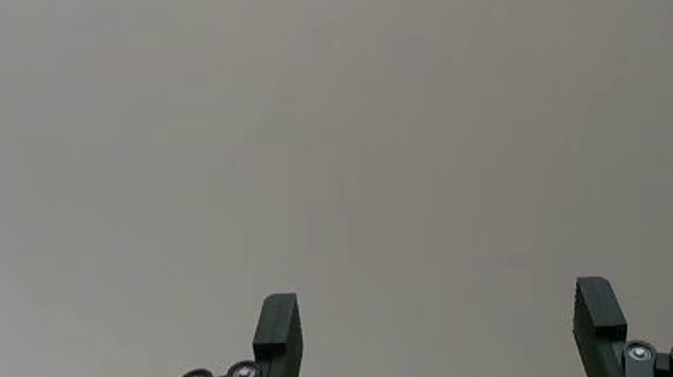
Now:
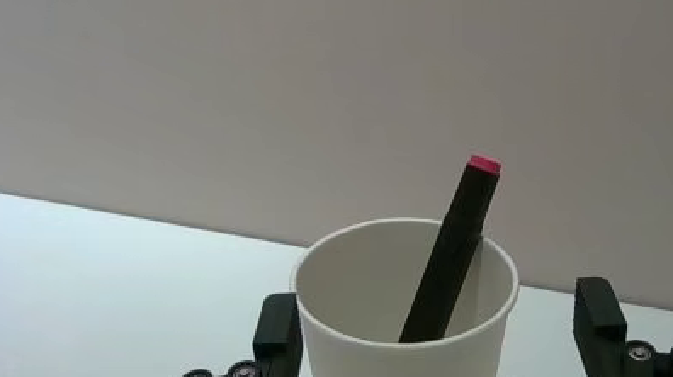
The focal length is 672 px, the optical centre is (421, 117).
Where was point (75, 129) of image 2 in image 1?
[43, 311]
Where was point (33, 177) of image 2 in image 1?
out of view
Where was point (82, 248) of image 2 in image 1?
out of view
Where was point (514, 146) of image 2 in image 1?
out of view
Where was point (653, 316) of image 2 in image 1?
out of view
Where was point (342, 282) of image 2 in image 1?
out of view
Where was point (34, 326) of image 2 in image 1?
out of view
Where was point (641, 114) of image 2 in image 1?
out of view
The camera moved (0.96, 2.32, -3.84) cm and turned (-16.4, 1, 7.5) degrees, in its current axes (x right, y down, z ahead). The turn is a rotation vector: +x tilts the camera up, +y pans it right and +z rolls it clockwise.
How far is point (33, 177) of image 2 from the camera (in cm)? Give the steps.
Same point in image 1: out of view, so can't triangulate
Depth by eye ≈ 53.7 cm
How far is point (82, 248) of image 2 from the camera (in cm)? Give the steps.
Same point in image 1: out of view, so can't triangulate
Depth by eye ≈ 47.8 cm
